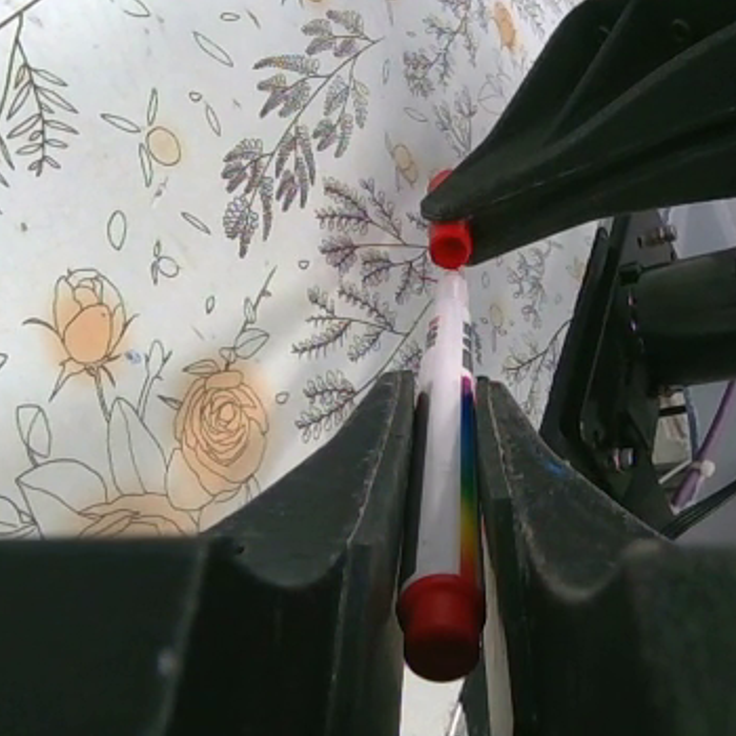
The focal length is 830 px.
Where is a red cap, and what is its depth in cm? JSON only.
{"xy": [442, 612], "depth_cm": 8.9}
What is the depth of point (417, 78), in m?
0.290
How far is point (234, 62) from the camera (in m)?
0.212
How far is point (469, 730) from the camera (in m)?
0.242
